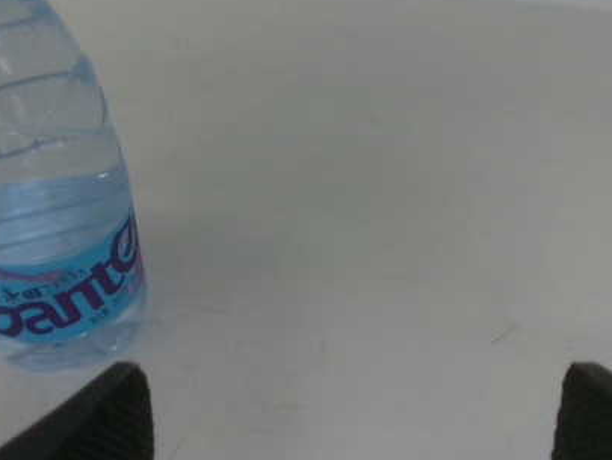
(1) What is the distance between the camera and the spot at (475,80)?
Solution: approx. 46.4 centimeters
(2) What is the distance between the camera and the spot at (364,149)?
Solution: approx. 39.8 centimeters
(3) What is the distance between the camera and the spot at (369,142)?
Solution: approx. 40.2 centimeters
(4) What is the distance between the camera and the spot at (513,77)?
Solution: approx. 47.0 centimeters
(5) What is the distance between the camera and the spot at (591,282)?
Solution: approx. 31.6 centimeters
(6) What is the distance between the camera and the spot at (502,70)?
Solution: approx. 47.8 centimeters
